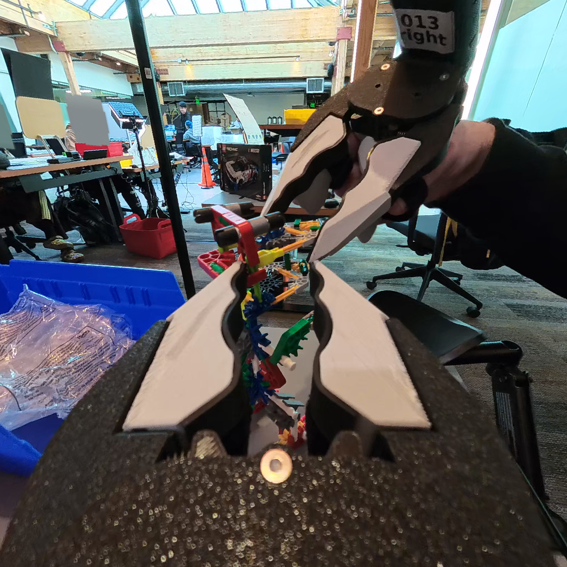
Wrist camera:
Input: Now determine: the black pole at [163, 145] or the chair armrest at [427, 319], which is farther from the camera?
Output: The black pole is further away.
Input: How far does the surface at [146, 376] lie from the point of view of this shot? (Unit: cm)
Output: Maybe 7.2 cm.
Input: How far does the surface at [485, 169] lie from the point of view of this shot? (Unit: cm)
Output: Depth: 22.9 cm.
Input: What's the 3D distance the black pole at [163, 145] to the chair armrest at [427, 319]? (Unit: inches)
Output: 48.1 in or so.
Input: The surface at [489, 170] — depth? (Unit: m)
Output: Roughly 0.229 m from the viewpoint.
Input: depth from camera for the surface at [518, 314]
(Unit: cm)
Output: 167.8 cm from the camera.
